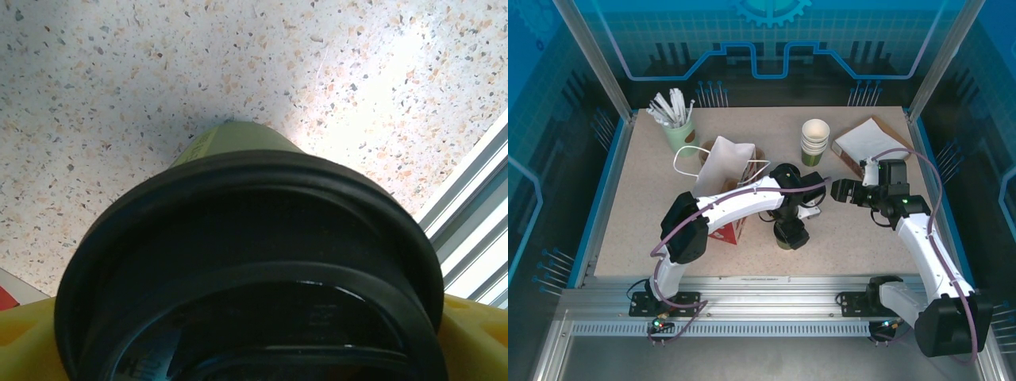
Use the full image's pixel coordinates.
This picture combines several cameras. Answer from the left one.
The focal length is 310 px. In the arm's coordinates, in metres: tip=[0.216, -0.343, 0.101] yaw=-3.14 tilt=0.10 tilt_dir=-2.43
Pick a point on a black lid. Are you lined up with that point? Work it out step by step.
Black lid: at (246, 238)
Going straight down, the gripper lands at: (246, 189)
Offset right in the picture ~ -0.004 m
Offset up in the picture ~ 0.039 m (measured in the arm's xy plane; from this camera angle, the point appears below the landing spot)
Picture right, in the arm's axes = (cos(yaw), sin(yaw)) = (cos(-3.14), sin(-3.14)) = (-1.000, -0.002)
Picture up, in the arm's axes = (-sin(yaw), cos(yaw)) = (0.002, -1.000)
Move = offset right * picture right + offset up * picture up = -0.004 * (-1.000, -0.002) + 0.039 * (0.002, -1.000) = (0.004, -0.039) m
Target = tip + move = (0.216, -0.343) + (0.004, -0.039) = (0.220, -0.382) m
Length of the move = sqrt(0.004**2 + (-0.039)**2) = 0.039 m
Lined up (within 0.02 m)? 0.039 >= 0.02, so no
